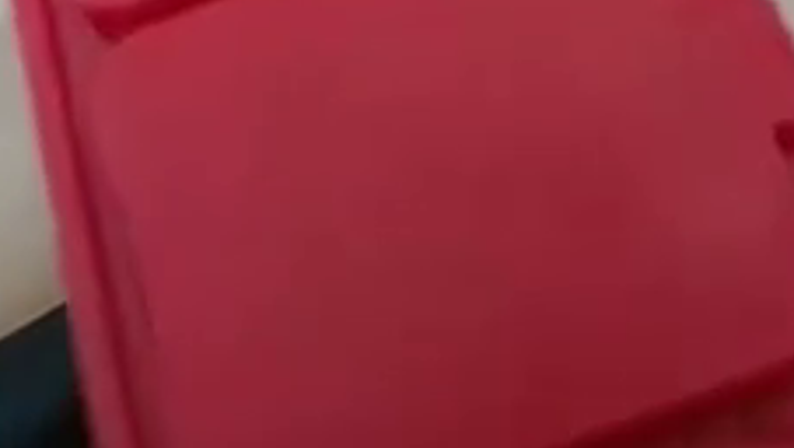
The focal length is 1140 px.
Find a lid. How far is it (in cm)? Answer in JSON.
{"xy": [491, 292], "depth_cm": 6.3}
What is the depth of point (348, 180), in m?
0.07
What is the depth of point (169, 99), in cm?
7.2
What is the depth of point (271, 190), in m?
0.07
